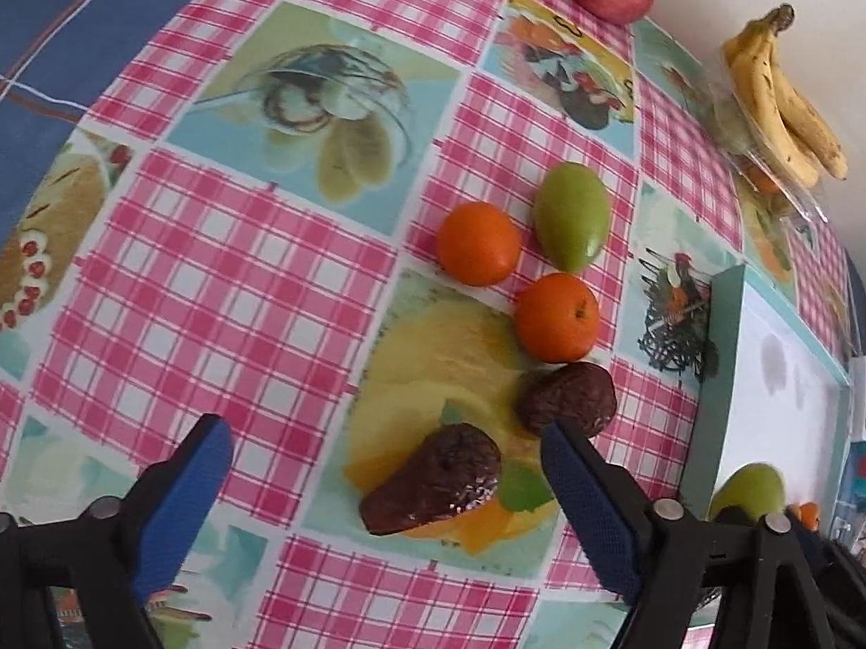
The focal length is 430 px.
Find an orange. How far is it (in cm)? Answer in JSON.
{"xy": [480, 239], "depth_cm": 16.3}
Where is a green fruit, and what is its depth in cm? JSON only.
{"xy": [573, 205], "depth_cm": 17.7}
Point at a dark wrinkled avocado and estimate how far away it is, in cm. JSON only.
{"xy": [452, 470], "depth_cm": 13.9}
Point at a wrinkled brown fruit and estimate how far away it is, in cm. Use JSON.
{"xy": [577, 391], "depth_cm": 16.1}
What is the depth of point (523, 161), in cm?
21.3
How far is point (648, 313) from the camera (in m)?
0.21
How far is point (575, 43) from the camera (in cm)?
25.3
